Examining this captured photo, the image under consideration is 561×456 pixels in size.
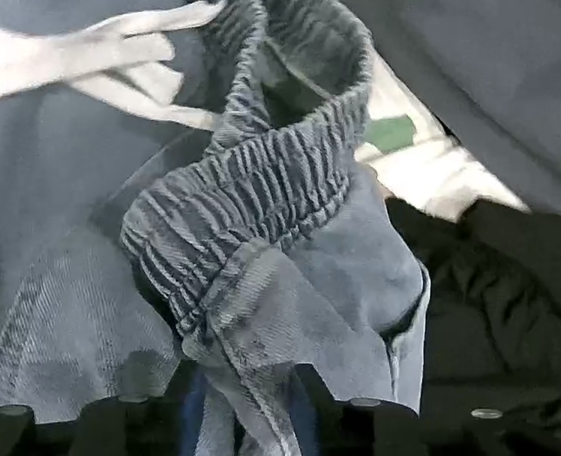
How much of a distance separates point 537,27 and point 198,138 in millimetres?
228

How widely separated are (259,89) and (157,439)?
19.4 centimetres

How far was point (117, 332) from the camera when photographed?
7.37 inches

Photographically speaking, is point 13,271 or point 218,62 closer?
point 13,271

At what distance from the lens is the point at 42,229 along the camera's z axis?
206 mm

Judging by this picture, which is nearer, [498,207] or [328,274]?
[328,274]

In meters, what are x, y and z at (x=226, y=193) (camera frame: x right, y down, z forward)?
(-0.020, -0.013, 0.209)

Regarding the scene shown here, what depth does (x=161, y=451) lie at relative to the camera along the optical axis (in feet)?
0.29

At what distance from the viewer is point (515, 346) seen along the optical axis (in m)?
0.34

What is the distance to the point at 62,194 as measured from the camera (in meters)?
0.22

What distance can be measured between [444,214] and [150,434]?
0.34 meters

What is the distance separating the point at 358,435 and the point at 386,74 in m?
0.35

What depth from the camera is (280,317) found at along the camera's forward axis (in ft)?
0.62

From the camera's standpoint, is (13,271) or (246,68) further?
(246,68)

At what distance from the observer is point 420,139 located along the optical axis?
40.0cm

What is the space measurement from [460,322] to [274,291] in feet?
0.60

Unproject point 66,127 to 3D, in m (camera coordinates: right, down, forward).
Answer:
(-0.092, -0.043, 0.225)

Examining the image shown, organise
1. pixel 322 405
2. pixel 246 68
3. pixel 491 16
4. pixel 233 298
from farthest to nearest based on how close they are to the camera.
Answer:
1. pixel 491 16
2. pixel 246 68
3. pixel 233 298
4. pixel 322 405

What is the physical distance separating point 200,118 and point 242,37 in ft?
0.14

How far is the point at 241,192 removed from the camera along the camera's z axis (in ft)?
0.69

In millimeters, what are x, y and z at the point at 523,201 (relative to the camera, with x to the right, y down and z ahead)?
(169, -18, 365)

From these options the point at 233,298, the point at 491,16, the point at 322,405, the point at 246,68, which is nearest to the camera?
the point at 322,405

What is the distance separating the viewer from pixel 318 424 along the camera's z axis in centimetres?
9.5
